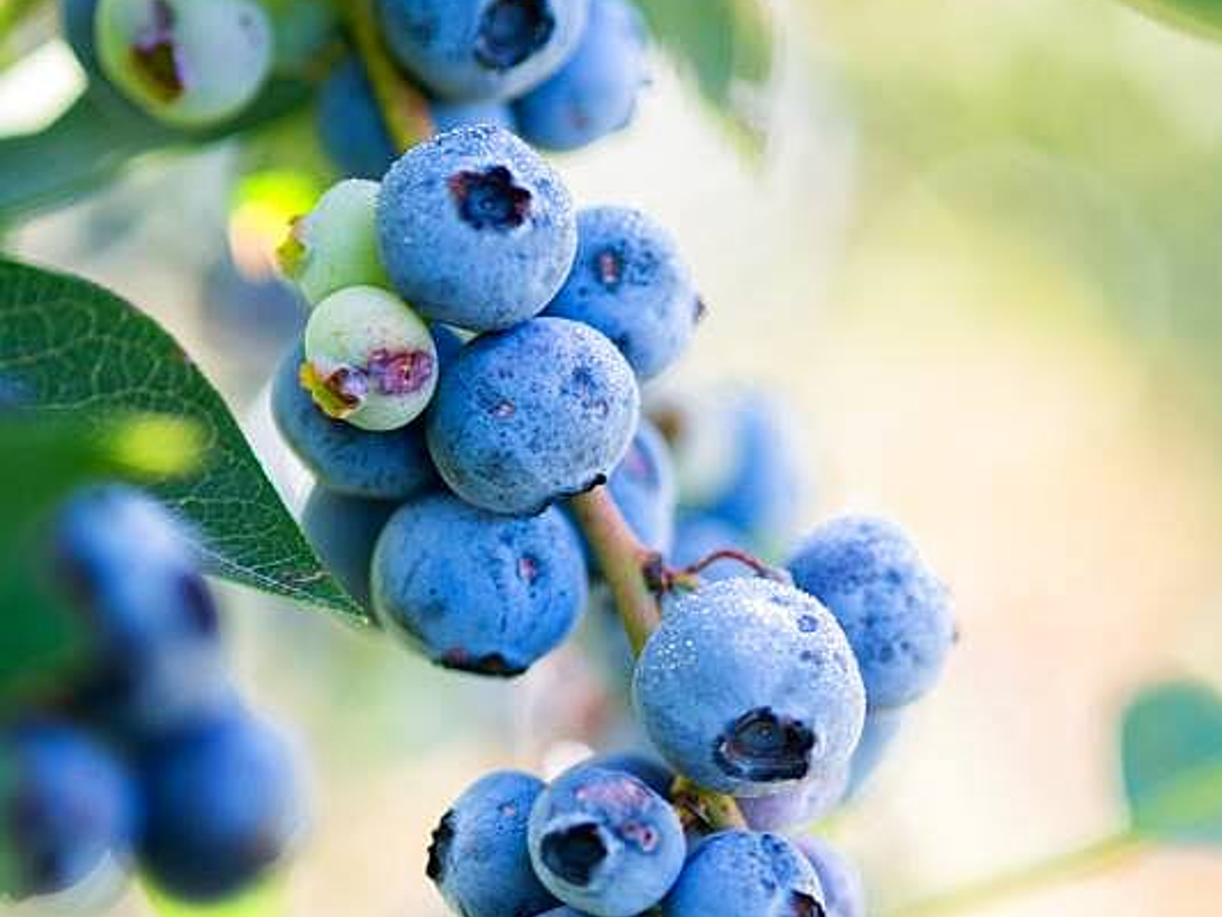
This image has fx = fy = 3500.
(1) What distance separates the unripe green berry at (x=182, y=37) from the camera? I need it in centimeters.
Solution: The camera is separated from the unripe green berry at (x=182, y=37) by 25.1 cm.
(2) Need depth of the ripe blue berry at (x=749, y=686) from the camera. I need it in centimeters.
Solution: The ripe blue berry at (x=749, y=686) appears at a camera distance of 22.0 cm.
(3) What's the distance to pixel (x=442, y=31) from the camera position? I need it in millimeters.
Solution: Seen from the camera, pixel (x=442, y=31) lies at a depth of 245 mm.
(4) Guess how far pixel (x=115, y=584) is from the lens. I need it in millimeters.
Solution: Pixel (x=115, y=584) is at a depth of 330 mm.
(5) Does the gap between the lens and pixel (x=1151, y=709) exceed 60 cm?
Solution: No.
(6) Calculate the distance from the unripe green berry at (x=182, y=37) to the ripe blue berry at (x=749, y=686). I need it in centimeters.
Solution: A string stretched from the unripe green berry at (x=182, y=37) to the ripe blue berry at (x=749, y=686) would measure 7.0 cm.
